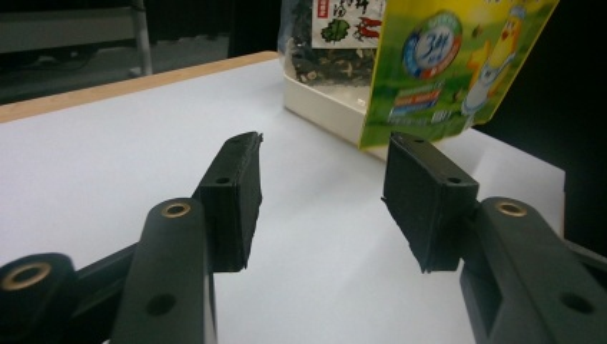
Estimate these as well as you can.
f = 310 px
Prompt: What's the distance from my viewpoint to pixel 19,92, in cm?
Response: 148.7cm.

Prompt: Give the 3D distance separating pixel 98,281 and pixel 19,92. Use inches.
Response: 78.2in.

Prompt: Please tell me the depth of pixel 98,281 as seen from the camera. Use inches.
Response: 2.6in.

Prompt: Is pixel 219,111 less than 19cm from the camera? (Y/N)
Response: N.

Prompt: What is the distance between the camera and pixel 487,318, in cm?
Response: 6.8cm.

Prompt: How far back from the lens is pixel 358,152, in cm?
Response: 39.9cm.

